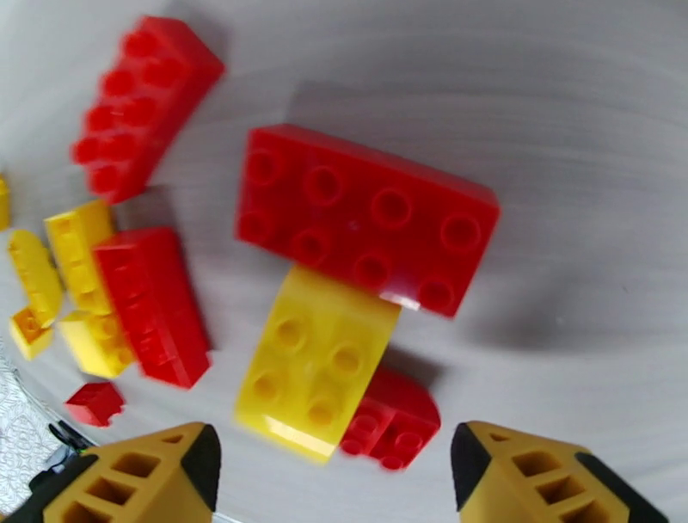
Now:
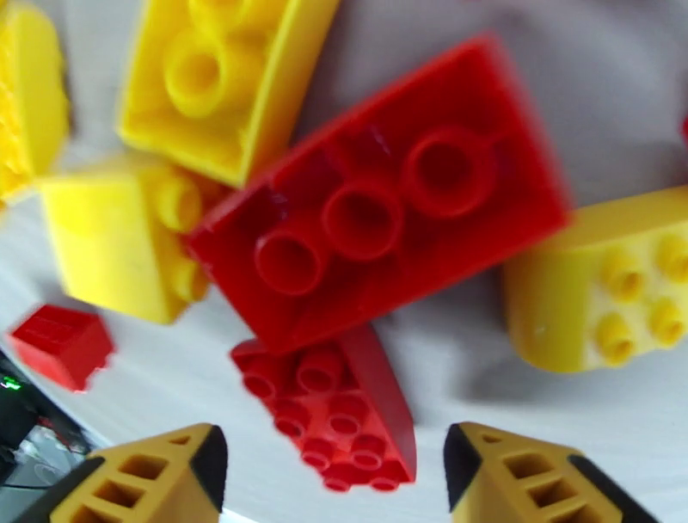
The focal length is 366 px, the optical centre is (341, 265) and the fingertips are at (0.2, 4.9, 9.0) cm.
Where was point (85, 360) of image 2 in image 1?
[105, 408]
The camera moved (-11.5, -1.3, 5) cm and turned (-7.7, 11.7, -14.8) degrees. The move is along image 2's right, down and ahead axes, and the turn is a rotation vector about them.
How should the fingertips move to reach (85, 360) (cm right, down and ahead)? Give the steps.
Match in image 1: (105, 408)
Lens distortion: too large to triangulate
Depth by eye ≈ 11.5 cm
Right of the camera ≈ -10.4 cm
Down from the camera ≈ 3.9 cm
From the fingertips = (right, down, depth) - fingertips = (-10.4, 3.9, 11.5) - (0.2, 4.9, 9.0) = (-10.6, -1.0, 2.5) cm
Between the fingers? no
